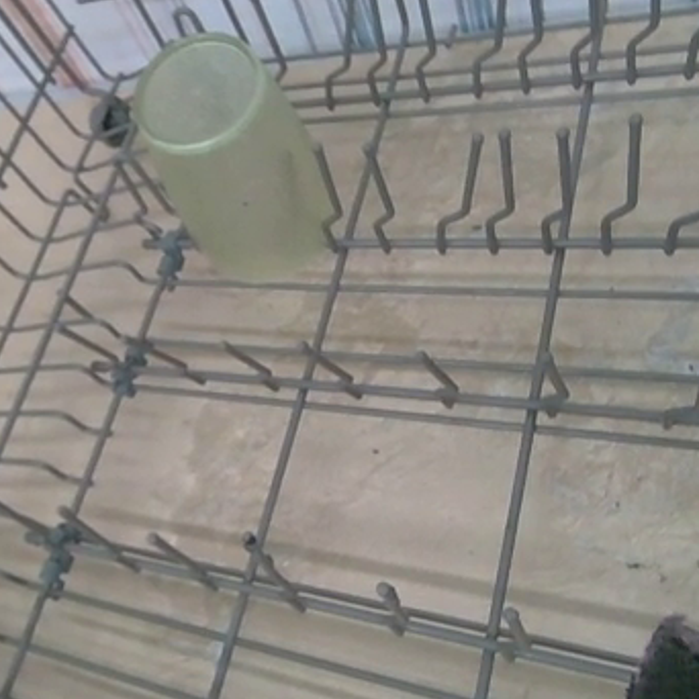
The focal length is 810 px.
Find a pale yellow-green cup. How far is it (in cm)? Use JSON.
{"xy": [231, 156], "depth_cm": 33.1}
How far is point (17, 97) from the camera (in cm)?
71.3
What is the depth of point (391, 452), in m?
0.401
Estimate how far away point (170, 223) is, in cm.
54.5
